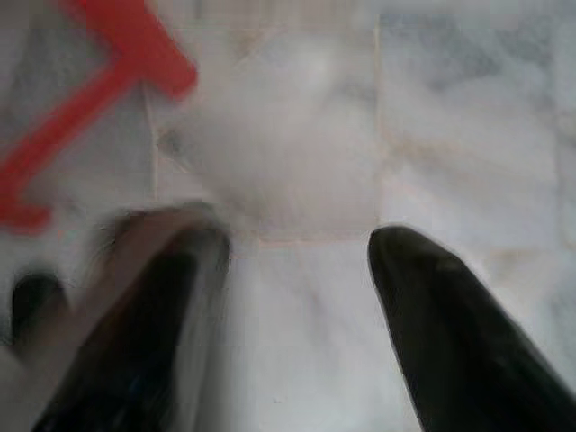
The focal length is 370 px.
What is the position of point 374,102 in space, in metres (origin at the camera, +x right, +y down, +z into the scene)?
(0.133, -0.169, 0.545)

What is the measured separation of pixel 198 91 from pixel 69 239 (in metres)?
0.284

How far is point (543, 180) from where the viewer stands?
550 millimetres

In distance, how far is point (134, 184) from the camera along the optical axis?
20.63 inches

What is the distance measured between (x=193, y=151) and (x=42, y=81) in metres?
0.243

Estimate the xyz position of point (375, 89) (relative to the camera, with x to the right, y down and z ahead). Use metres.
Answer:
(0.134, -0.189, 0.545)

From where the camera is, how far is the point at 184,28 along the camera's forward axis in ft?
1.753

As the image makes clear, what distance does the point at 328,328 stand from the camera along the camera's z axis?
1.733ft

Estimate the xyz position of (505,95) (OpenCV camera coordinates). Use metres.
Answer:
(0.336, -0.182, 0.552)

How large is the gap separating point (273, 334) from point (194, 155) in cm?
28.4

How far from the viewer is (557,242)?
0.548 metres

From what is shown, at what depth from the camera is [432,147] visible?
0.547 metres

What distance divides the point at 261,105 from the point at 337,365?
0.398 meters

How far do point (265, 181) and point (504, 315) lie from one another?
18.96 inches

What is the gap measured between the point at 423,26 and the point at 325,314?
463 mm

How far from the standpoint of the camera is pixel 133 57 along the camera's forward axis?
38.1 cm

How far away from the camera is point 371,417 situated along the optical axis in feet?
1.721

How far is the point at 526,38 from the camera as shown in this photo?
556 millimetres
